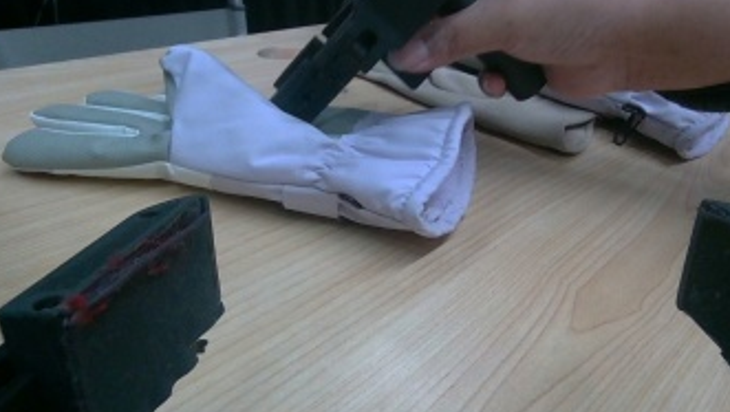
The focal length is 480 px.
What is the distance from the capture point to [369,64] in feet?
0.732

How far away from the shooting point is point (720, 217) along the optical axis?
0.075 metres

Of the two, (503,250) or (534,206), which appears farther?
(534,206)

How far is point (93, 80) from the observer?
0.405 metres

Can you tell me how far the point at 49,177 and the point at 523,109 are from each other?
0.286 m

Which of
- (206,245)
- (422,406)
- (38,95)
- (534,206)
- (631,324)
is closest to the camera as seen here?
(206,245)

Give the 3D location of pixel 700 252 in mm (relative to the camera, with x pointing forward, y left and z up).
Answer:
(80, -59, -8)

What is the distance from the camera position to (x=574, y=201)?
0.823 ft

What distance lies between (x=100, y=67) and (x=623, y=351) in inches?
17.98

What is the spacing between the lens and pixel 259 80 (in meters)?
0.412

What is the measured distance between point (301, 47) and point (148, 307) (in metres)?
0.476

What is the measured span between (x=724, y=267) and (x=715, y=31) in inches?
7.13

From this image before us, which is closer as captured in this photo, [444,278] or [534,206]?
[444,278]

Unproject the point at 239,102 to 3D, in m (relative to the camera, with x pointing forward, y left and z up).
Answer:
(0.244, 0.062, 0.052)

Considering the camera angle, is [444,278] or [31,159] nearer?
[444,278]

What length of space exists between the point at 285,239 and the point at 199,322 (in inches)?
5.36

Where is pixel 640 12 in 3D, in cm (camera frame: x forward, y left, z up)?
(20.6, -12.5, 8.8)

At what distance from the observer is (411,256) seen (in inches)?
8.29

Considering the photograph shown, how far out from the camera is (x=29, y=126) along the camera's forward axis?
32.3cm

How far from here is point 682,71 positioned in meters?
0.214

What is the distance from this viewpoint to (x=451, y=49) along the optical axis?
0.757ft

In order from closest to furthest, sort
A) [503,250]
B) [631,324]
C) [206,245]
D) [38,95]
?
[206,245] → [631,324] → [503,250] → [38,95]

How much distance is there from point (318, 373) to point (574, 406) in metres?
0.082
